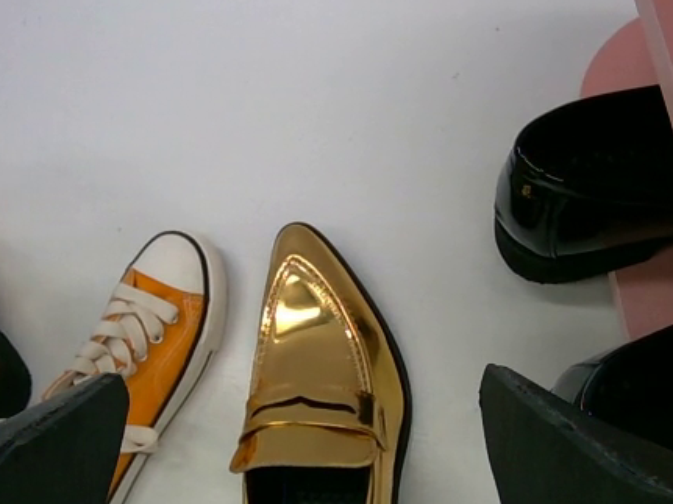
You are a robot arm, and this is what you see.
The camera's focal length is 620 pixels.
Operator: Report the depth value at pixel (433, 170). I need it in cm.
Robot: 47.5 centimetres.
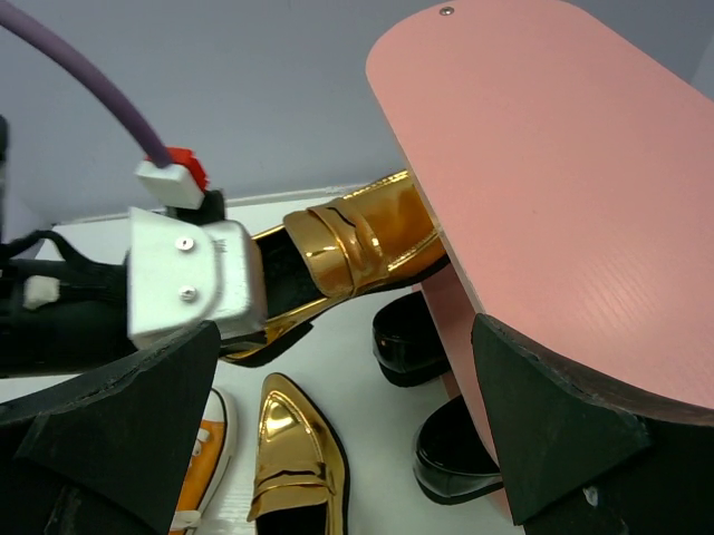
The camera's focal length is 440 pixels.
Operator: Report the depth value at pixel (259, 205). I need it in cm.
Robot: 81.8 centimetres.
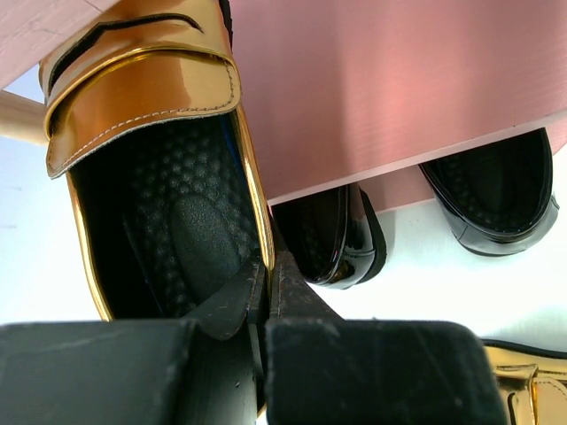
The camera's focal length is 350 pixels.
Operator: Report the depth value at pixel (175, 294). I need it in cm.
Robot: 15.0 centimetres.
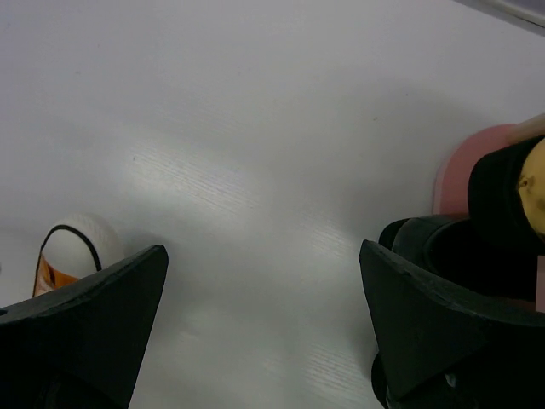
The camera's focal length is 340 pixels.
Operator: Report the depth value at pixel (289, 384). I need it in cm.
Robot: 39.1 centimetres.
